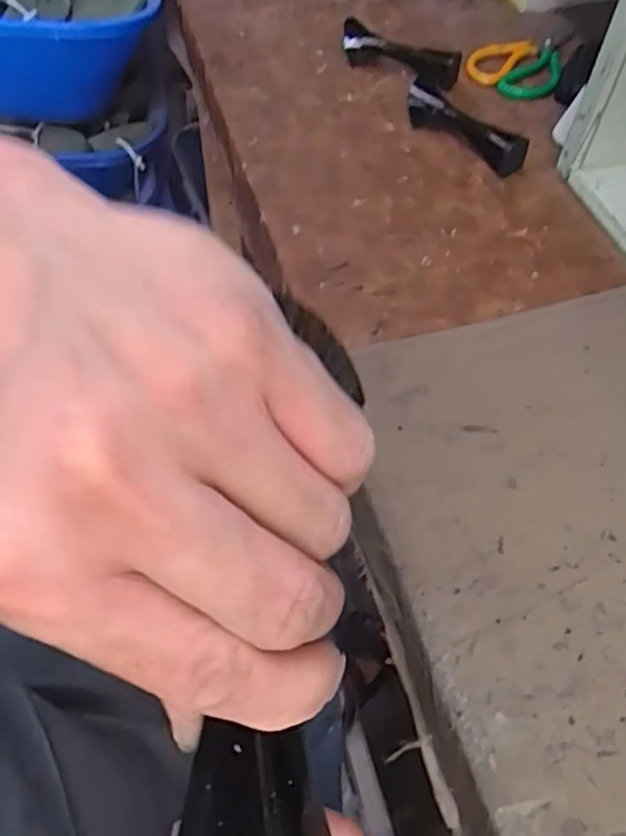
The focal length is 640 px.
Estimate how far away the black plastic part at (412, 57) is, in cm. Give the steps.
Edges: (342, 38), (458, 77)
Actual size ~ 13.5 cm
Apparent size = sqrt((458 - 342)**2 + (77 - 38)**2) = 122 px
Depth = focal length * actual size / apparent size = 640 * 13.5 / 122 = 70.8 cm
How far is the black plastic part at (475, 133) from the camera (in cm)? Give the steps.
Edges: (407, 96), (524, 162)
Actual size ~ 13.2 cm
Apparent size = sqrt((524 - 407)**2 + (162 - 96)**2) = 134 px
Depth = focal length * actual size / apparent size = 640 * 13.2 / 134 = 63.0 cm
